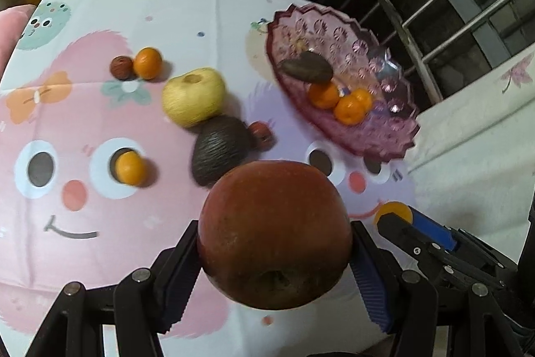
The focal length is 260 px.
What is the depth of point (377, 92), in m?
0.414
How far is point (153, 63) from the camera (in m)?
0.264
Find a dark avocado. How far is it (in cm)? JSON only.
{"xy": [224, 140], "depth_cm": 24.8}
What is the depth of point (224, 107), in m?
0.315
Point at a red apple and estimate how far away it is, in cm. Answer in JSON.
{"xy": [275, 235], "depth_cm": 8.2}
